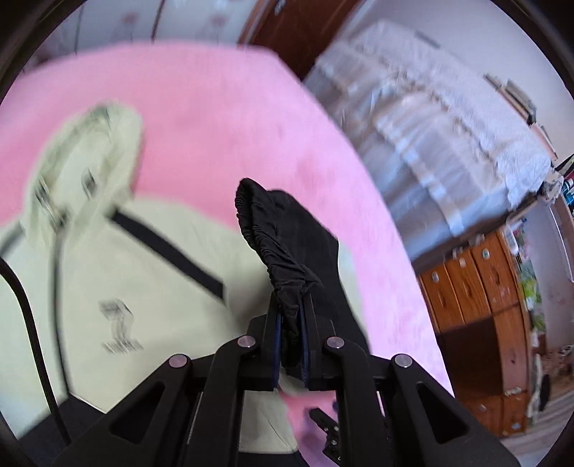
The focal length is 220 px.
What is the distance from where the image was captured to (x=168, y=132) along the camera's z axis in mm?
323

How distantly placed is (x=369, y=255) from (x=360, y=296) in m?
0.088

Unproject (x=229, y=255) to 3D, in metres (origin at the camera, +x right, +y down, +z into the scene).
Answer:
(-0.068, 0.013, 0.265)

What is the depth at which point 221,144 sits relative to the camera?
358mm

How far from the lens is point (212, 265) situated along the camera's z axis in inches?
9.79

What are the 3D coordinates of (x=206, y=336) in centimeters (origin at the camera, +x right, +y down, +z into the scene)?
(-8.3, 9.7, 20.8)

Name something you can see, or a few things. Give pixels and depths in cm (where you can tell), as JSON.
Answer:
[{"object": "black sleeve", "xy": [287, 248]}, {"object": "pale green jacket", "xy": [144, 287], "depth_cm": 20.3}, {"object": "pink bed", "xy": [233, 119], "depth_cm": 41.0}]

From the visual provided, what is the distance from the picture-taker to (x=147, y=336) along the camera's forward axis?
0.183 m

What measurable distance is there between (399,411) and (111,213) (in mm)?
314

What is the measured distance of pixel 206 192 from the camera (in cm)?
29.9

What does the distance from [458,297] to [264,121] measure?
3.350 feet

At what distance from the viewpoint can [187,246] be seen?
245 millimetres

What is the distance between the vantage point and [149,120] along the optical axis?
0.320 m

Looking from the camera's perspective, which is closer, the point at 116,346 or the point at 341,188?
the point at 116,346

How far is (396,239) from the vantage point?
448mm

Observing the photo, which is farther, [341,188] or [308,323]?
[341,188]

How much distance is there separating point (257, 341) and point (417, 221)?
0.950 meters
